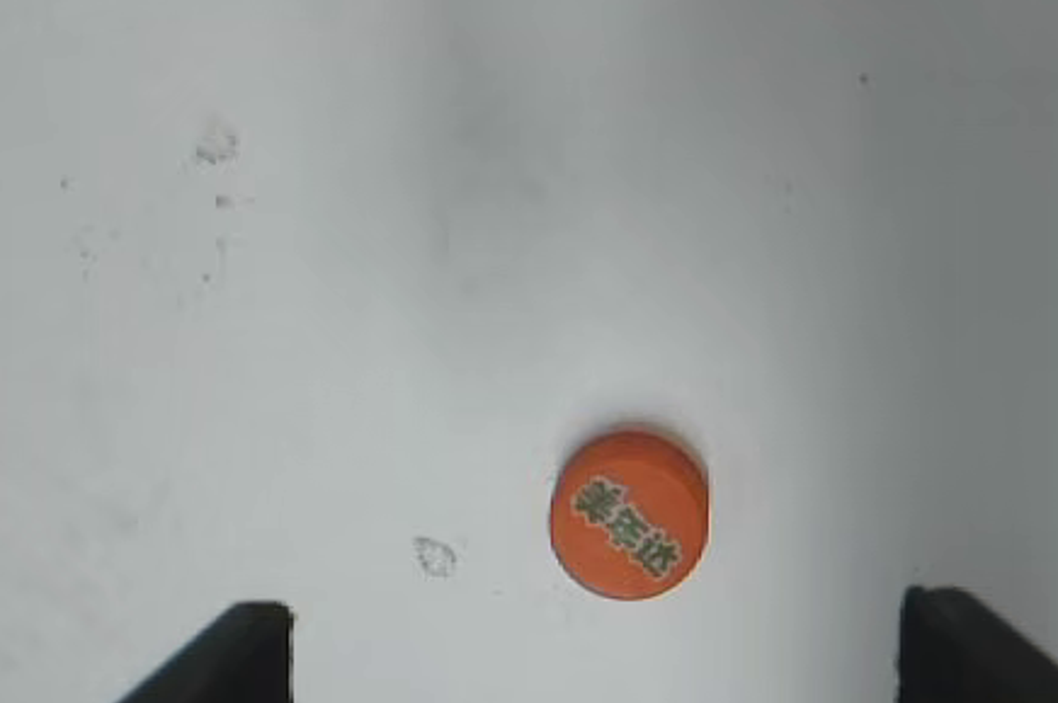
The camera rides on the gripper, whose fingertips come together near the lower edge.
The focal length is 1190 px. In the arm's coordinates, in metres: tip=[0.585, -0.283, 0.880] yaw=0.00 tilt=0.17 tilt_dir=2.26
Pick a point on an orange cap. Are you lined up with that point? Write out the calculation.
Orange cap: at (629, 507)
Where the gripper would land: (646, 415)
Offset right in the image: about -0.002 m
Offset up in the image: about -0.013 m
Image right, in the arm's axes = (cos(yaw), sin(yaw)) = (cos(0.00), sin(0.00)) = (1.000, 0.000)
Image up, in the arm's axes = (-sin(yaw), cos(yaw)) = (0.000, 1.000)
Move = offset right * image right + offset up * image up = -0.002 * (1.000, 0.000) + (-0.013) * (0.000, 1.000) = (-0.002, -0.013) m
Goal = tip + move = (0.585, -0.283) + (-0.002, -0.013) = (0.583, -0.296) m
Distance to move = sqrt((-0.002)^2 + (-0.013)^2) = 0.013 m
Lined up (within 0.02 m)? 0.013 < 0.02, so yes
